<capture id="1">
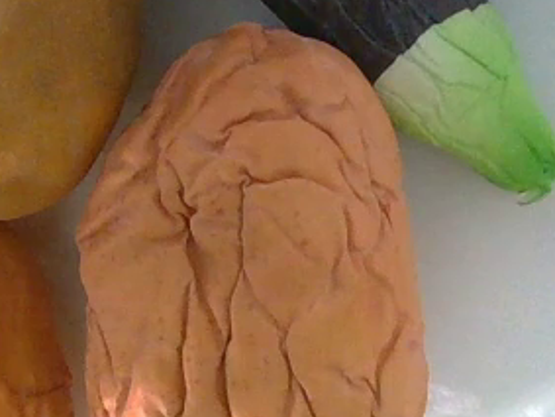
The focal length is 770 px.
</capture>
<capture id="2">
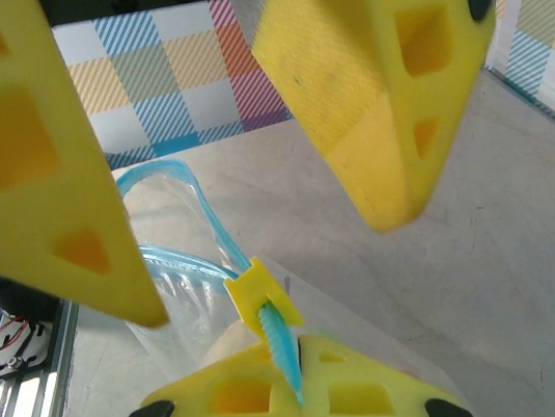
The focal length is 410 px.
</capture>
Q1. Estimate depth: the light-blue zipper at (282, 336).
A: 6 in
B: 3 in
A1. B

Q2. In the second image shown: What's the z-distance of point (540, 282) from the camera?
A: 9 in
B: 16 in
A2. B

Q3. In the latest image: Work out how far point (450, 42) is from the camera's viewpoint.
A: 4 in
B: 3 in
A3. B

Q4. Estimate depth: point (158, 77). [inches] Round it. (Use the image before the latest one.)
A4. 5 in

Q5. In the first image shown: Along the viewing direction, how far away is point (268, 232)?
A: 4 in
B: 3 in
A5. A

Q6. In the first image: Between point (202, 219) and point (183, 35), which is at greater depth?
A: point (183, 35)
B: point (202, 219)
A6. A

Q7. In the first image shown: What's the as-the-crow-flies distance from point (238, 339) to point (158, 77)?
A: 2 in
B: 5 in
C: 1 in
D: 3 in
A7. A

